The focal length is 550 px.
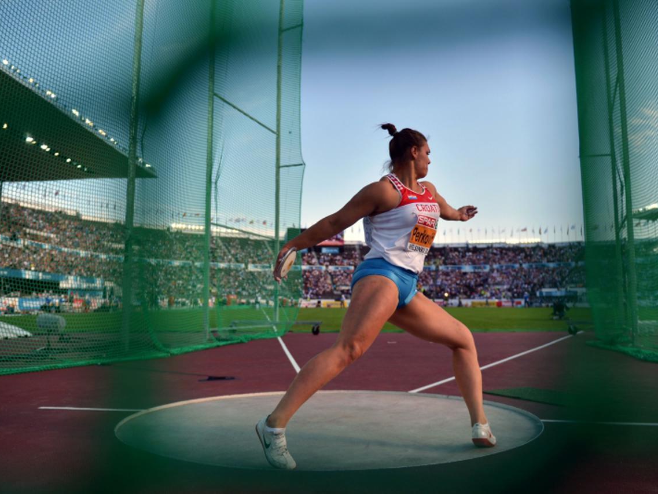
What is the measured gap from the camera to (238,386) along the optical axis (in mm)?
5960

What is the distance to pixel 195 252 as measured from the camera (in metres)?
10.3

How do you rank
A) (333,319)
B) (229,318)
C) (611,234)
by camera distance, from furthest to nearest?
(333,319), (229,318), (611,234)

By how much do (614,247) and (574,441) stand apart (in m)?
7.53

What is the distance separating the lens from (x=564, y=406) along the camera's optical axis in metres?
4.45

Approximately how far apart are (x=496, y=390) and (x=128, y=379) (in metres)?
4.10

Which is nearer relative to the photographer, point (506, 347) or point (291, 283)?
point (506, 347)

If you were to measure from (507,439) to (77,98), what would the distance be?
633cm

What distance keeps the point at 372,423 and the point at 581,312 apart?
22767 mm

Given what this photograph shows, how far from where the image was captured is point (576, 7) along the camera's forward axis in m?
2.50

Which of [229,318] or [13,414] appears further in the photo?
[229,318]

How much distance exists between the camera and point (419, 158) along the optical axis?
3104mm

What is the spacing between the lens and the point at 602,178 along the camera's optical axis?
9.38 metres

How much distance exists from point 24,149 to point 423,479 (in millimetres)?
6571

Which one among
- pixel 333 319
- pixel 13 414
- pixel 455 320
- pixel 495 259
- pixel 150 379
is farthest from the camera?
pixel 495 259

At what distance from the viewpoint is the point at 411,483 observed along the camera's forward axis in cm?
247

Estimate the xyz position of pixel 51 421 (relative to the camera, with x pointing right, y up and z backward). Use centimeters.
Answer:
(-202, -127, -409)

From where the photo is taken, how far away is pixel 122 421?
12.4ft

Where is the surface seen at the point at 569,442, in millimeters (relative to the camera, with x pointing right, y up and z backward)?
(1430, -1158, -3253)

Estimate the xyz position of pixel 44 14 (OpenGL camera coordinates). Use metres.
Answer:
(-3.30, 2.70, -6.53)

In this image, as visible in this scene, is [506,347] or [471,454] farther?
[506,347]

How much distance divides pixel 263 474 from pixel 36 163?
6.07 m

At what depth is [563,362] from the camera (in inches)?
317
